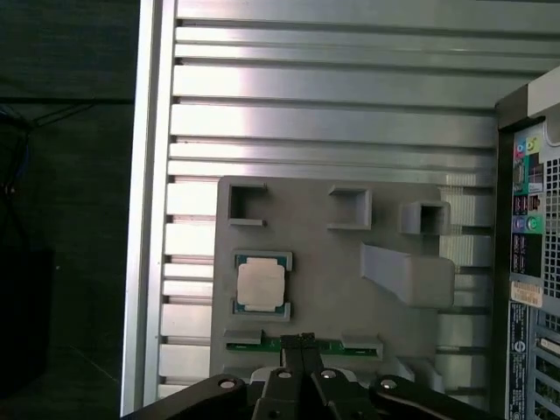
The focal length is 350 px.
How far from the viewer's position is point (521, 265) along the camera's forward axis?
309 millimetres

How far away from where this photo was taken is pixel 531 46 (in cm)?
34.8

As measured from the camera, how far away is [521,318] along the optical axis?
320mm

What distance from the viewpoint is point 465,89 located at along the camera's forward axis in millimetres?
347

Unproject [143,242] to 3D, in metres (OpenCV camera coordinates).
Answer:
(-0.134, 0.029, 0.344)

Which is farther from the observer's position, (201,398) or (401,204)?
(401,204)

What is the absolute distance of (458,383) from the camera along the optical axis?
33.9 cm

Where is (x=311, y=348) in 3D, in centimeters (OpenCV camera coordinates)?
(1.4, 5.6, 14.4)

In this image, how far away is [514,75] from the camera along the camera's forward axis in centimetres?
34.7

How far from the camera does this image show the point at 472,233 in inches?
13.61

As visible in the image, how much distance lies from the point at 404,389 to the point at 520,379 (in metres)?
0.305

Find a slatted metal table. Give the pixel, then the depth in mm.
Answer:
(332, 84), 348 mm

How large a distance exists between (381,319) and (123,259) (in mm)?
1058

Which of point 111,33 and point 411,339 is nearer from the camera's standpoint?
point 411,339

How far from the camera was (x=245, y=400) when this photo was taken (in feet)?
0.343

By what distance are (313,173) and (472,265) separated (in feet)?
0.598

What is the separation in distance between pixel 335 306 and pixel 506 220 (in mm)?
180

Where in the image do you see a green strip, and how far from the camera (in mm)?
(350, 347), 315 mm
